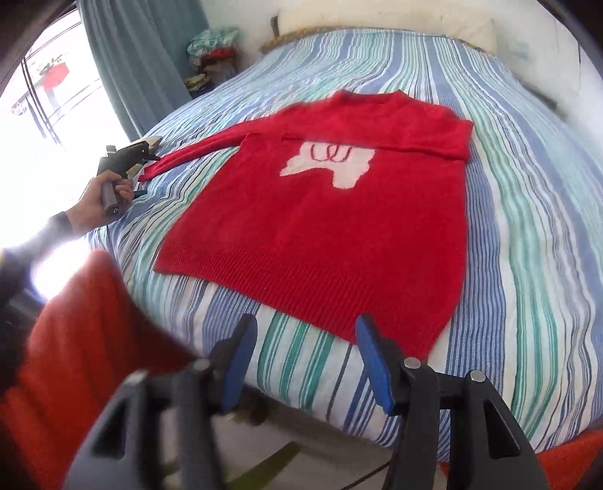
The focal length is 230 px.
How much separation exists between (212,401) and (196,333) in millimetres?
167

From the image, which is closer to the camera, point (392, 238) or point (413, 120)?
point (392, 238)

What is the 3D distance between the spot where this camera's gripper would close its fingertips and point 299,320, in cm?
5.2

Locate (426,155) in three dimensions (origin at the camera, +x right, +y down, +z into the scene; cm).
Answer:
(16.7, -14.0, 26.4)

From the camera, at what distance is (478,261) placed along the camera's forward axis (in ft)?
0.564

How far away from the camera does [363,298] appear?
17.3 centimetres

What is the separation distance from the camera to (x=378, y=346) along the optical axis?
8.9cm

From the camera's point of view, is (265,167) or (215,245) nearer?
(215,245)

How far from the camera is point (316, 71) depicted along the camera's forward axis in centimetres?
77.8

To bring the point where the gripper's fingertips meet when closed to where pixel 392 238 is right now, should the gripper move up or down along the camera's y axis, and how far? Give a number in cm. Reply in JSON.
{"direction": "up", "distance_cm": 5.4}

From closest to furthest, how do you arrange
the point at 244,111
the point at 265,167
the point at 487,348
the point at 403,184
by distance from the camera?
1. the point at 487,348
2. the point at 403,184
3. the point at 265,167
4. the point at 244,111

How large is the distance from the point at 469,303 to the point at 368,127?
0.982 ft

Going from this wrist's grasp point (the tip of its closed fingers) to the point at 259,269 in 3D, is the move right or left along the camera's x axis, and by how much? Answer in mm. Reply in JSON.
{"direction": "left", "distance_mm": 43}

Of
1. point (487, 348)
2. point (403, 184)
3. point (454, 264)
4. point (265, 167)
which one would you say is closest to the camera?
point (487, 348)

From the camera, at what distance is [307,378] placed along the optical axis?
0.156 meters

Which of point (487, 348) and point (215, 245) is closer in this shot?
point (487, 348)

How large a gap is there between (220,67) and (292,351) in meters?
2.400

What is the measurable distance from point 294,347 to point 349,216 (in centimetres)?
13.5

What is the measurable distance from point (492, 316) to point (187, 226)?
344mm

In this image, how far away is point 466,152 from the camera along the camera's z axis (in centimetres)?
24.8

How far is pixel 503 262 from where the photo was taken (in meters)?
0.162

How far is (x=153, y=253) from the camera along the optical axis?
0.890 feet

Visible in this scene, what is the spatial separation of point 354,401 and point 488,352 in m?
0.112

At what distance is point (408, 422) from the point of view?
0.048 metres

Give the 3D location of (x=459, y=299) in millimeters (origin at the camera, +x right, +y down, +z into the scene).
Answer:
(129, 35, 159)

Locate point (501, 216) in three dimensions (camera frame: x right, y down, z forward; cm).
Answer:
(22.0, -4.6, 18.6)

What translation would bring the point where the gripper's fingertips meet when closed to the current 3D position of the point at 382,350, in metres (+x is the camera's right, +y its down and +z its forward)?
(0.031, 0.002, -0.043)
